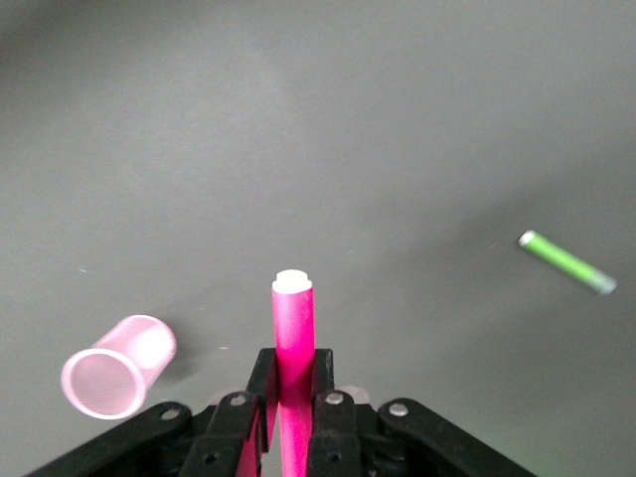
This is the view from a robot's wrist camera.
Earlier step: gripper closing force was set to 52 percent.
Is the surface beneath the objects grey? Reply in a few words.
Yes, it's grey.
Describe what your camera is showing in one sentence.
A black gripper holds a bright pink marker-like stick upright above a plain grey surface, with a pale pink cup lying on its side to the left and a green stick to the right.
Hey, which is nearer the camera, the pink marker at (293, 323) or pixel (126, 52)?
the pink marker at (293, 323)
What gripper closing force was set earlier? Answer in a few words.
52 percent
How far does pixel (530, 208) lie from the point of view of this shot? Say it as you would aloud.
eighteen inches
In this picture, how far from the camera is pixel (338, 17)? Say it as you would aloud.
sixteen inches
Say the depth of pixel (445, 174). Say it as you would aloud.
eighteen inches
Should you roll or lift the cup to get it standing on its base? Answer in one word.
Lift
